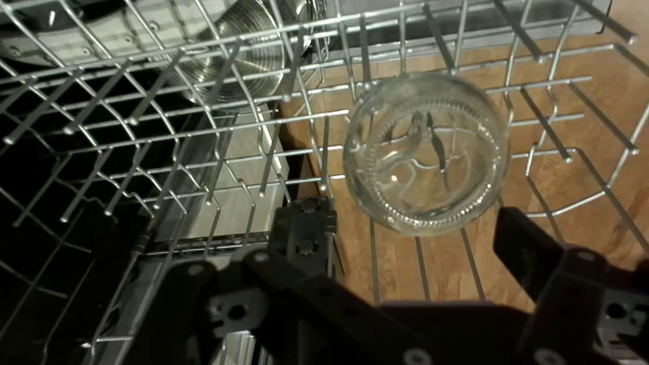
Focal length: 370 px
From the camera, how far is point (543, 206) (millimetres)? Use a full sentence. The camera is separated from point (543, 206) by 341 mm.
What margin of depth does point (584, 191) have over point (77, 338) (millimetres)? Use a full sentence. Point (584, 191) is more remote from the camera than point (77, 338) by 831 mm.
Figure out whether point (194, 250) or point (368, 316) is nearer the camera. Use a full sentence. Of point (368, 316) and point (194, 250), the camera is closer to point (368, 316).
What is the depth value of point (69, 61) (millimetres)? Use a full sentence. Relative to the camera, point (69, 61) sits at a depth of 318 mm.
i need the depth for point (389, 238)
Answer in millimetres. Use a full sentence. By my estimate, point (389, 238) is 1377 mm from the camera.
